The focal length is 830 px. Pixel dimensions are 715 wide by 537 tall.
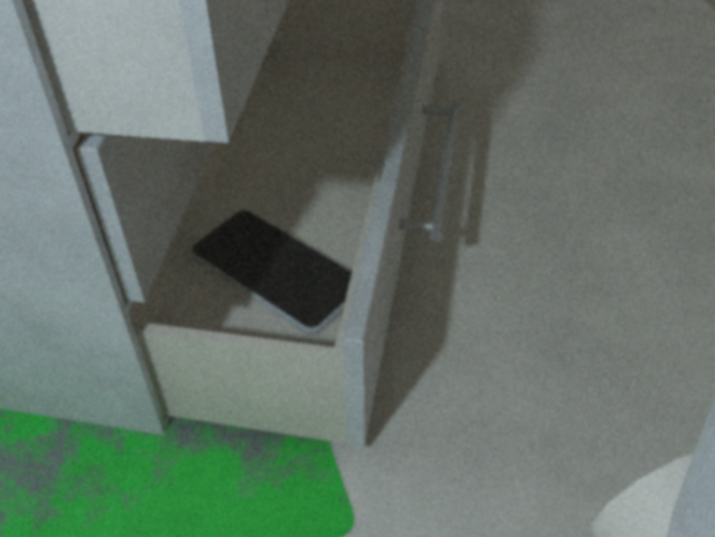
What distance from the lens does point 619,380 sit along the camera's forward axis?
2.065 ft

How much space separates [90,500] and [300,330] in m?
0.204

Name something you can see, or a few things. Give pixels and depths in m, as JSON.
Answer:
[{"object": "phone", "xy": [276, 271], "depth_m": 0.684}]

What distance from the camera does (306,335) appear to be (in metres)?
0.648

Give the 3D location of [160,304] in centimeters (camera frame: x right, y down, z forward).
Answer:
(-16.3, 2.9, 66.5)

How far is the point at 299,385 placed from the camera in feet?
1.775

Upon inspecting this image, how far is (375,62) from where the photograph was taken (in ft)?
2.967

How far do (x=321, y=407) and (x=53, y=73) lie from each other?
0.917 feet

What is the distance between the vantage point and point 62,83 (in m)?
0.391

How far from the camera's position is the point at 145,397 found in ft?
1.844

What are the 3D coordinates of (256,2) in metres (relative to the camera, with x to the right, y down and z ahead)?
(-0.052, -0.134, 0.422)

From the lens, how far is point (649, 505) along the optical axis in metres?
0.392

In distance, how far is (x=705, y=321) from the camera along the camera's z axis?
66.8 cm
